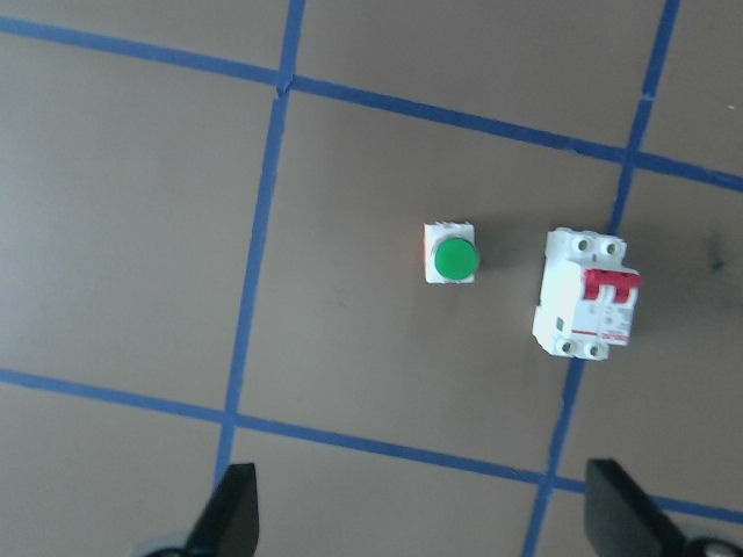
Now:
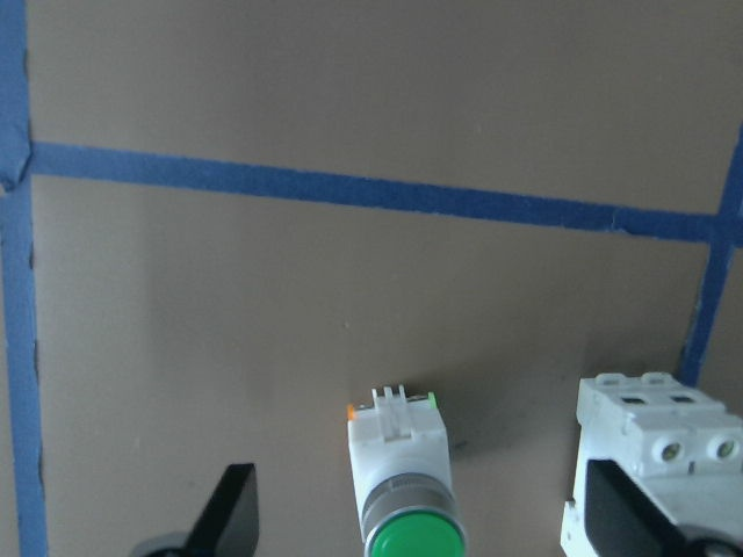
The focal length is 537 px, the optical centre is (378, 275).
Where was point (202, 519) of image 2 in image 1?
on the gripper
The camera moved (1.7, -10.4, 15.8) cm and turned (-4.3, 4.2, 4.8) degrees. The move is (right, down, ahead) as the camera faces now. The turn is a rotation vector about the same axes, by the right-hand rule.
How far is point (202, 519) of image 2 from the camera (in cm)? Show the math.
In image 1: it moves with the camera, so can't triangulate
Depth ≈ 11.6 cm
